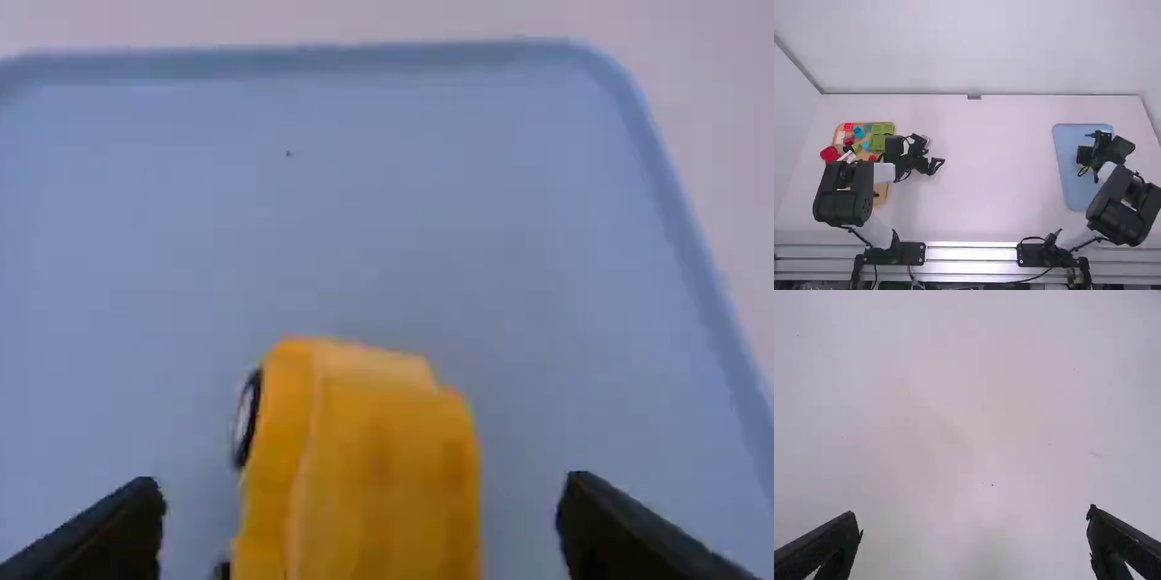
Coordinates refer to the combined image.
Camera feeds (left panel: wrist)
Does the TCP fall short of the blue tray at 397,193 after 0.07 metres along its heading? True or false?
true
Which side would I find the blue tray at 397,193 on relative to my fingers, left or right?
right
